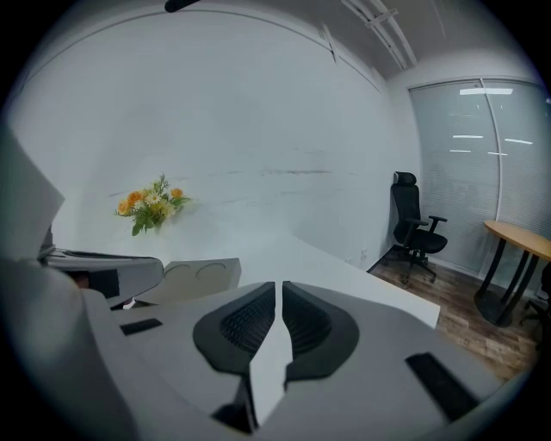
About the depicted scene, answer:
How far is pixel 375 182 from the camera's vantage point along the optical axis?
0.975 metres

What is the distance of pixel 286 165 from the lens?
21.75 inches

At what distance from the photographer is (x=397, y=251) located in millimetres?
1482

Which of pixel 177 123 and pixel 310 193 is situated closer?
pixel 177 123

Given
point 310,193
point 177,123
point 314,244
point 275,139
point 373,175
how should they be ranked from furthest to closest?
point 373,175
point 314,244
point 310,193
point 275,139
point 177,123

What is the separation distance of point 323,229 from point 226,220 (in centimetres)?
52.9

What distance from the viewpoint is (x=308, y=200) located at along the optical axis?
646 millimetres

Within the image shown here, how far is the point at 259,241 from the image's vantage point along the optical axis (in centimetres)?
55.9

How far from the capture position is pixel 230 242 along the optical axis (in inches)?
19.70

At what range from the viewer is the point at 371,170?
0.910 meters

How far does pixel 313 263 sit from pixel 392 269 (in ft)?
5.143

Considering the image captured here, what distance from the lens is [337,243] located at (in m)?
0.829

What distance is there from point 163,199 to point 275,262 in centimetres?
40.0

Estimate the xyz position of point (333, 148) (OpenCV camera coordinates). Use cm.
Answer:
(31.6, -41.7, 66.9)

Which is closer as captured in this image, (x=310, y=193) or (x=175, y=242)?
(x=175, y=242)

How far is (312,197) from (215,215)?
18.41 inches

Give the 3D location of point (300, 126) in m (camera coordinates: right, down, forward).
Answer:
(0.101, -0.454, 0.544)

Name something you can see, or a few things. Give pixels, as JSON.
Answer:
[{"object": "black office chair", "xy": [417, 232]}]
